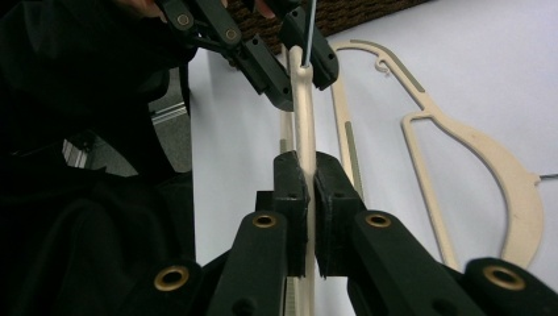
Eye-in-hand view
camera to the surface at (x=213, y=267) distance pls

6.5 cm.

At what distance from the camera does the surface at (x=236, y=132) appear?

30.4 cm.

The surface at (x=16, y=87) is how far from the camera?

27.1 cm.

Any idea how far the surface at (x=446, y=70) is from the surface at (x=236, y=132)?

22.1 cm.

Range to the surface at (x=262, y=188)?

25.3 cm.

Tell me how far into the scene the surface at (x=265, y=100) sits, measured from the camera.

32.1 cm.

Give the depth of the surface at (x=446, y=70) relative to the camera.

28.2 cm.

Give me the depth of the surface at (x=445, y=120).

24.4 cm.

